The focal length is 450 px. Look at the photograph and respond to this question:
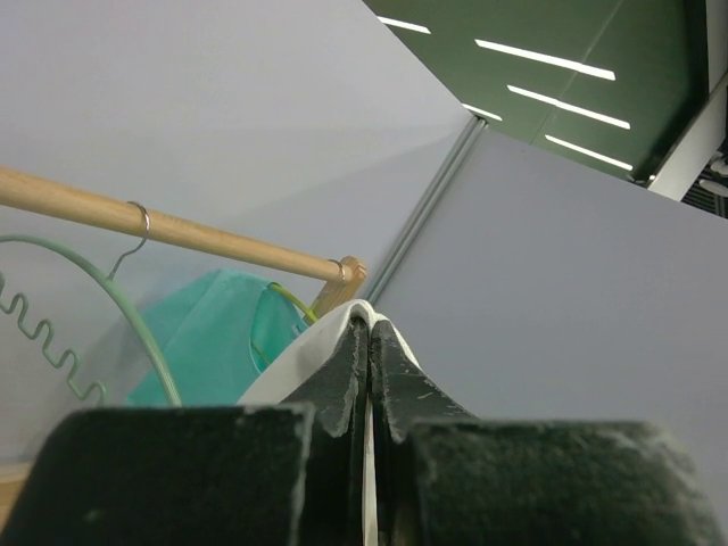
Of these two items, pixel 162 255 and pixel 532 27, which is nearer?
pixel 162 255

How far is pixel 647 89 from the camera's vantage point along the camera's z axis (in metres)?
2.877

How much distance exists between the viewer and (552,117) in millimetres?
3480

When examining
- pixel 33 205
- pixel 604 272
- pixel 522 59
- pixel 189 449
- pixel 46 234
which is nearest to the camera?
pixel 189 449

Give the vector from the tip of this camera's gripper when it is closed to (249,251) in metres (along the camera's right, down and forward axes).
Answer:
(-0.137, -0.044, 0.353)

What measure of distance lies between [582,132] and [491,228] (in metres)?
3.039

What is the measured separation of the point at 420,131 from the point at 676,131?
2977mm

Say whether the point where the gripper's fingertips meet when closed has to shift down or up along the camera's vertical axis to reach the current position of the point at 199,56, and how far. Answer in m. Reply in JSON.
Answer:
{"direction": "up", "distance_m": 0.323}

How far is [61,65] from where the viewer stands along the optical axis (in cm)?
52.9

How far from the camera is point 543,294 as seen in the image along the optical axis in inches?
34.95

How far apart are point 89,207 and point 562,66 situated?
11.044ft

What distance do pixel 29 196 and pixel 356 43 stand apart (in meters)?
0.588

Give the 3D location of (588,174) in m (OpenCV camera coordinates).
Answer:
(0.434, -0.197, 0.875)

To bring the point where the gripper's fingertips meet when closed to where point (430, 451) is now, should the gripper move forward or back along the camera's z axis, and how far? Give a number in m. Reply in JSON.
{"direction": "back", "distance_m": 0.116}

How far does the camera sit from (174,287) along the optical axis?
0.797 m

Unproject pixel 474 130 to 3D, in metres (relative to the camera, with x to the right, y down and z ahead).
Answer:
(0.243, -0.332, 1.025)

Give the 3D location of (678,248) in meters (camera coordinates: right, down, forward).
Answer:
(0.539, -0.044, 0.768)

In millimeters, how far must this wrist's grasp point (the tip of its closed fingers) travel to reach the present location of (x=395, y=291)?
944

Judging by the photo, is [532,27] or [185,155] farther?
[532,27]

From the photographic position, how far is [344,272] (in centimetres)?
63.2

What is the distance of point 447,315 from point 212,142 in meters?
0.599

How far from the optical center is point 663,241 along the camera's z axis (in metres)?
0.782

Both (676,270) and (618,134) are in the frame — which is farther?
(618,134)

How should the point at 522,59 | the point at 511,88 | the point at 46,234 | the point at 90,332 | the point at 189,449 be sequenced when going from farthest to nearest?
the point at 511,88 > the point at 522,59 > the point at 90,332 > the point at 46,234 > the point at 189,449

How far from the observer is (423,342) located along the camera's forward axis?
39.99 inches

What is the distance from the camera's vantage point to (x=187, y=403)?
70.7cm

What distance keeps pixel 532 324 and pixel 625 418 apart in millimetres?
226
